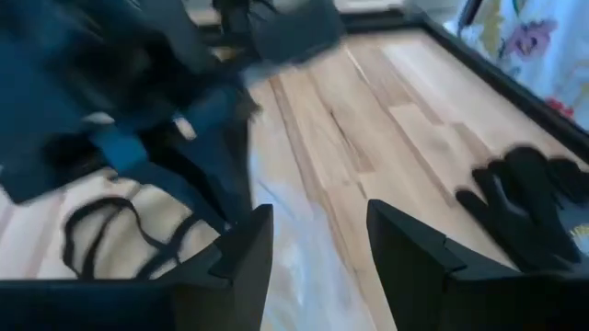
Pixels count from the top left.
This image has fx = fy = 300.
The black glove is on the left or the right of the end effector?
[a] right
[b] left

a

How far should I advance the hand so its fingertips are level with the black glove?
[a] 9.1 centimetres
[b] 15.5 centimetres

b

